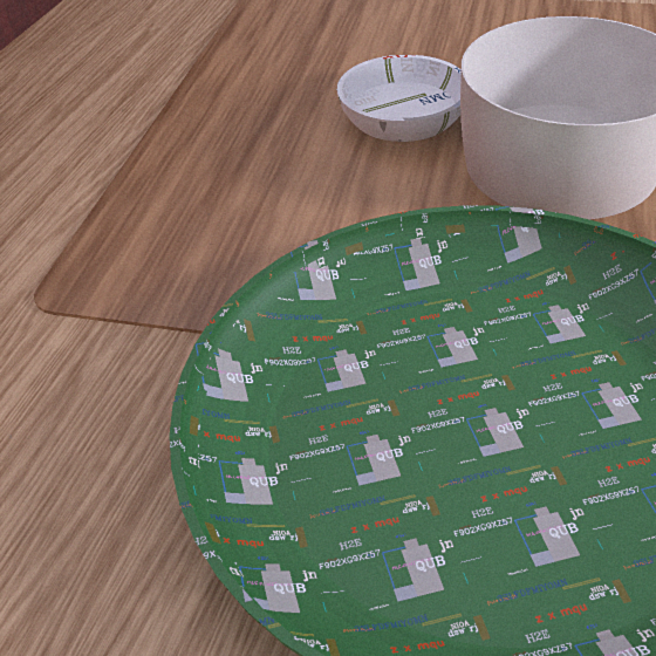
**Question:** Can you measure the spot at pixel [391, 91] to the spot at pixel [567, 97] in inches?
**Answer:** 4

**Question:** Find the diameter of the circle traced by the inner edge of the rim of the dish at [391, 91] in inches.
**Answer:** 3

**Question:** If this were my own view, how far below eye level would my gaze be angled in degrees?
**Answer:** 44

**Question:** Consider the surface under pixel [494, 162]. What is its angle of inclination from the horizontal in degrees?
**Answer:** 84

